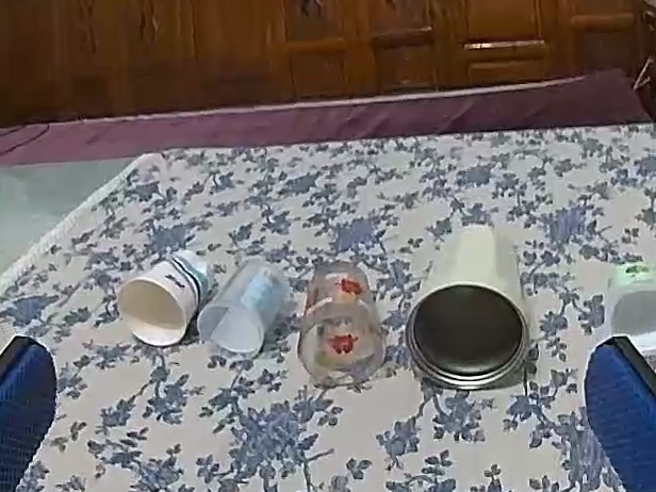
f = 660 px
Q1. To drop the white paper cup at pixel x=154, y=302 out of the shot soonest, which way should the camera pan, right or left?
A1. Right

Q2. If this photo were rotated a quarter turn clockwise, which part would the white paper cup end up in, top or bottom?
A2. Top

